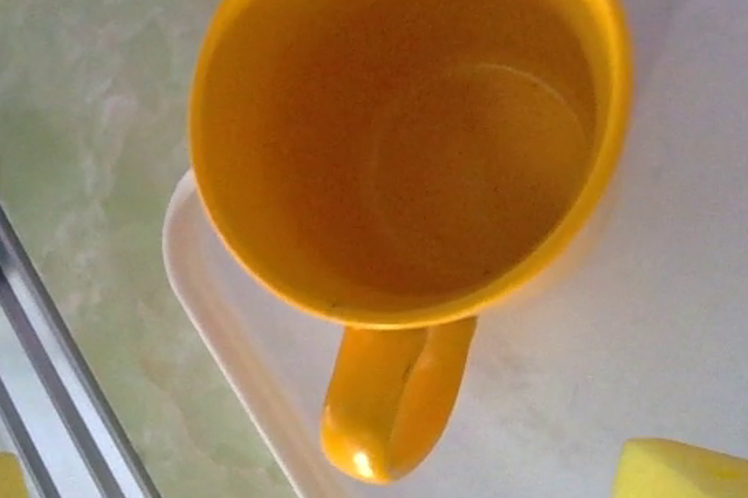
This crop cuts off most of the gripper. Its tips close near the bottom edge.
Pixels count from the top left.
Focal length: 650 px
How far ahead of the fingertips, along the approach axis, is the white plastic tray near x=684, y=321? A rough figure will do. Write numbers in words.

three inches

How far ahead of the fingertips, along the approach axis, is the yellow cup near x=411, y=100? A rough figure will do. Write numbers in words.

five inches

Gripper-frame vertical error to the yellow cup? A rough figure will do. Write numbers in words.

one inch up

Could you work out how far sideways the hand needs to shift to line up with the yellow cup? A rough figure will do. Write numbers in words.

one inch to the right

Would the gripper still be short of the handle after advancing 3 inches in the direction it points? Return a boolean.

false

